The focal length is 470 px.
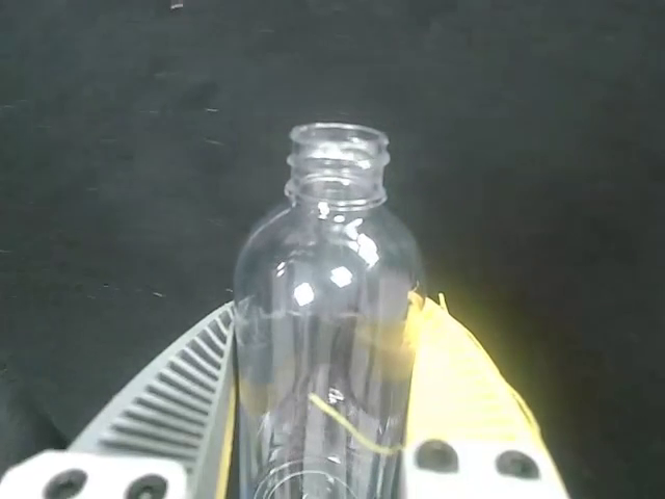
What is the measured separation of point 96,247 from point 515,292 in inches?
6.53

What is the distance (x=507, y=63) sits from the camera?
6.60 inches

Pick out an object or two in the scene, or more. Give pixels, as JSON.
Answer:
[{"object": "clear bottle", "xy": [333, 238]}]

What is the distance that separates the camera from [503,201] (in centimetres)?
17.7

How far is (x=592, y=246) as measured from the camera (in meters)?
0.179

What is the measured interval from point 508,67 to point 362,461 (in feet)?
0.455

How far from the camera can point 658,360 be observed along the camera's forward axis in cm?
18.8

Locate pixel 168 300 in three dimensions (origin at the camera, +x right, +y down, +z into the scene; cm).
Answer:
(-6.1, 2.4, 19.2)

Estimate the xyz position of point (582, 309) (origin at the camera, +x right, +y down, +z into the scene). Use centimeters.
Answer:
(10.2, 2.6, 18.5)

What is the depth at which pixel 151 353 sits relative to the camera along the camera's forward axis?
19.8 centimetres

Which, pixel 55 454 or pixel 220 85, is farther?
pixel 220 85

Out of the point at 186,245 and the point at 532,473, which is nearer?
the point at 532,473

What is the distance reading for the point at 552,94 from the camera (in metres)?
0.169

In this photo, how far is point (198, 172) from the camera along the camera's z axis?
0.180 meters

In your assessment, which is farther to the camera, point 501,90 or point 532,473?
point 501,90

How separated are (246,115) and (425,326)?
0.105 metres

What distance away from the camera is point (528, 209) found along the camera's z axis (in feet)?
0.583

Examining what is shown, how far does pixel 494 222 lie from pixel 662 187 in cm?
6.1
